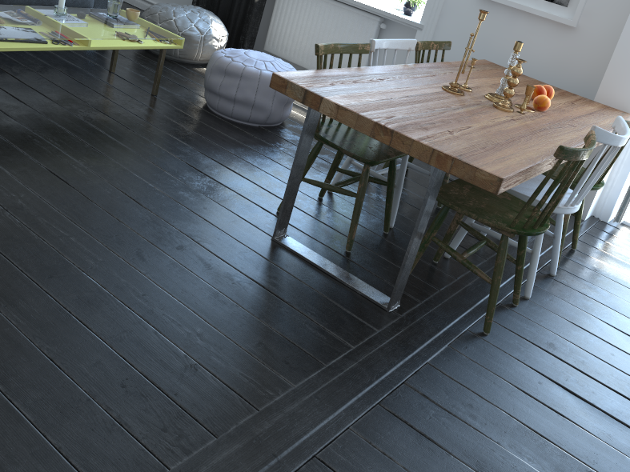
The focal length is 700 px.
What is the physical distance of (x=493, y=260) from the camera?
3.51m

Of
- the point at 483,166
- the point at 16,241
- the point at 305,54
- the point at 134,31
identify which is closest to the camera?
the point at 483,166

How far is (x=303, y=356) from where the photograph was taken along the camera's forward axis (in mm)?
2415

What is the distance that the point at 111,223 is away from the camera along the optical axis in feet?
9.28

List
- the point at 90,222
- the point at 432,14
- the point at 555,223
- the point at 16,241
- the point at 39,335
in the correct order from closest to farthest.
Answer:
the point at 39,335, the point at 16,241, the point at 90,222, the point at 555,223, the point at 432,14

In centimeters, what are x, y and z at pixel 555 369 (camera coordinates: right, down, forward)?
(91, 50, 278)

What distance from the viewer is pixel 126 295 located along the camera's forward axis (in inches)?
96.0

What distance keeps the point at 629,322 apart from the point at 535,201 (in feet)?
2.43

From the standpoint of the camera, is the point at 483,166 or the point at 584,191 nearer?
the point at 483,166

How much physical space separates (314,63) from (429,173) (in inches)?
83.7

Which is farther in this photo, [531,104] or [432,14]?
[432,14]

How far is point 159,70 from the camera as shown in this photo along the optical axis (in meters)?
4.27

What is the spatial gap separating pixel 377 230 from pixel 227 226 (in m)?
0.78

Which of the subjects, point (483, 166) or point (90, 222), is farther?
point (90, 222)

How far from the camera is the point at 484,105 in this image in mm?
3273

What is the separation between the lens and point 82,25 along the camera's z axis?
11.0m

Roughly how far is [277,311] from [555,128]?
1.58 meters

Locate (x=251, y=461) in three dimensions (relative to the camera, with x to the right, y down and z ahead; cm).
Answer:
(-17, 58, 195)

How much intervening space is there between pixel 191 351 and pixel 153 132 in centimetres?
185

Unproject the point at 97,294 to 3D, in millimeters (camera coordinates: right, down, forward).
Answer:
(-728, 194, 2396)

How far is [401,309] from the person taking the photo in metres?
2.86

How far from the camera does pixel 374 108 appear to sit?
106 inches

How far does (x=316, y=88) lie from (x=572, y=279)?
171 centimetres
